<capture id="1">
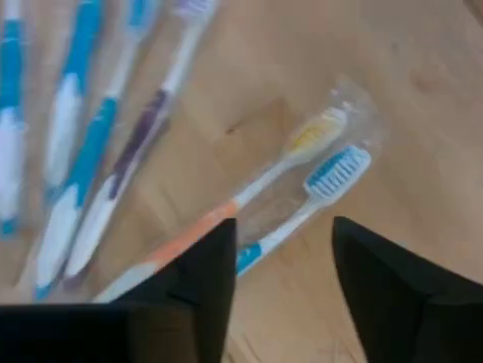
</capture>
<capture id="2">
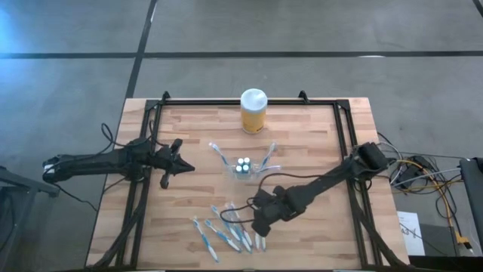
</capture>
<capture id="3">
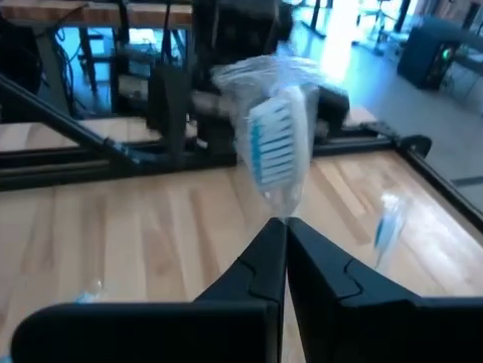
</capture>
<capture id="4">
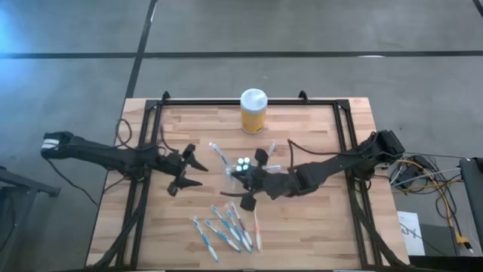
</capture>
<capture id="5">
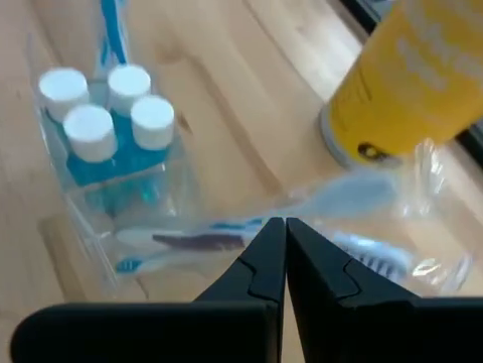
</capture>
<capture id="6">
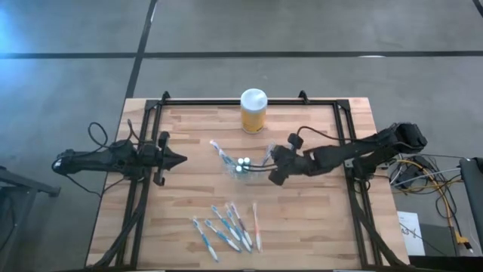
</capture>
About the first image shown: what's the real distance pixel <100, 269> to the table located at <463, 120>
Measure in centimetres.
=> 20.0 centimetres
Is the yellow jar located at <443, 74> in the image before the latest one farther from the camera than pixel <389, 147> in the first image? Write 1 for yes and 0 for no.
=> 1
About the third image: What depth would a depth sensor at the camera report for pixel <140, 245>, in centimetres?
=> 41.8 centimetres
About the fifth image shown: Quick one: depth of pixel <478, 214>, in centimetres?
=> 33.1 centimetres
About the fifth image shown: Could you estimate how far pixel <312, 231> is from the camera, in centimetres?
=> 9.2 centimetres
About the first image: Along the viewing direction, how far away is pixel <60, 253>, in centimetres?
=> 18.7 centimetres
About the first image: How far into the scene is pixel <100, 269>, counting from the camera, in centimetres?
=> 18.7 centimetres
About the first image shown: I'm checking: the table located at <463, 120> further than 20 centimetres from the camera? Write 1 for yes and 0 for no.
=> 0
